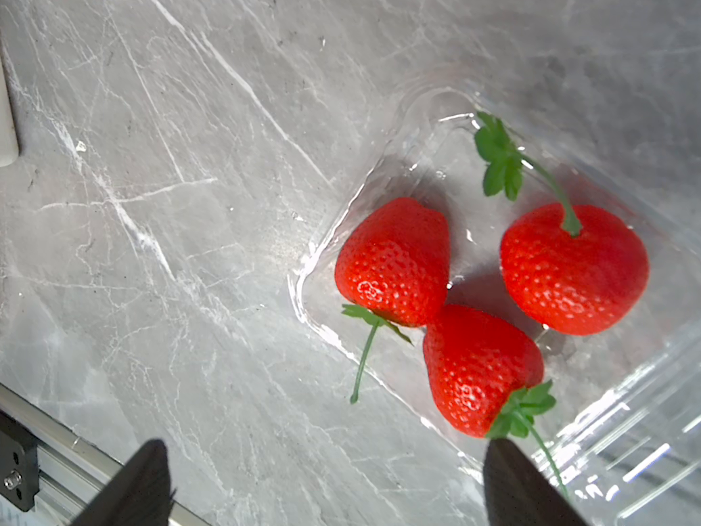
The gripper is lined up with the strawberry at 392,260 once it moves 0.8 inches right and 0.1 inches up.
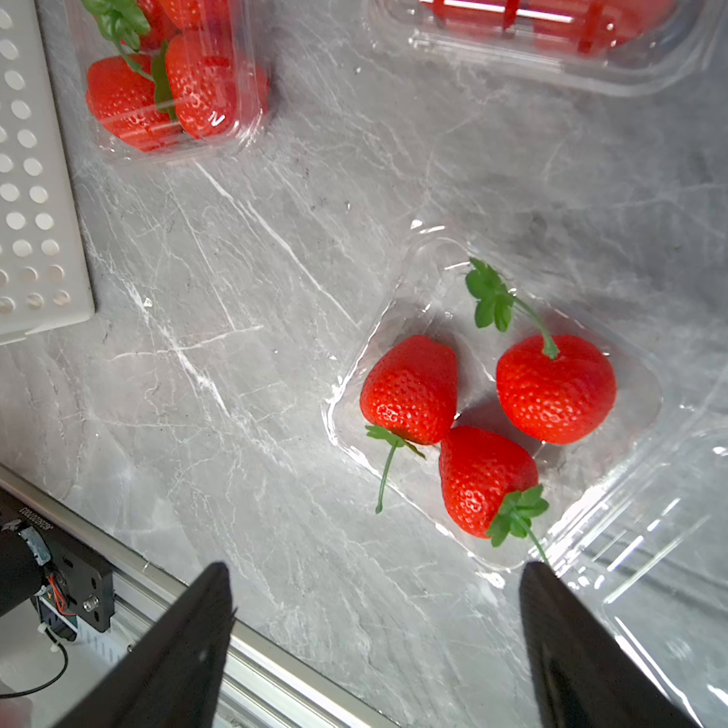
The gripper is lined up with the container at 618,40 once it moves 2.6 inches right and 4.2 inches up.
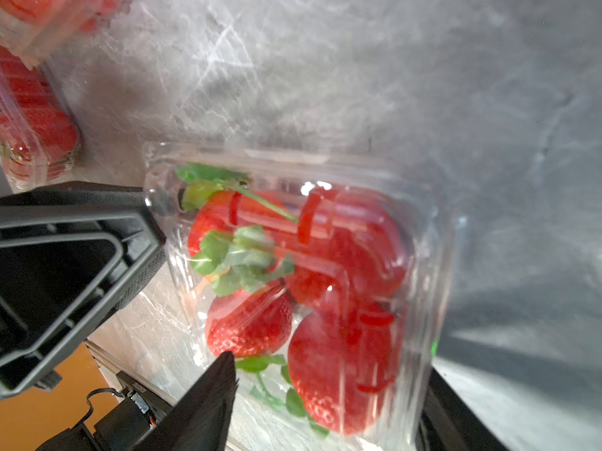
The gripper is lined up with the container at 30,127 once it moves 7.7 inches left and 2.5 inches up.
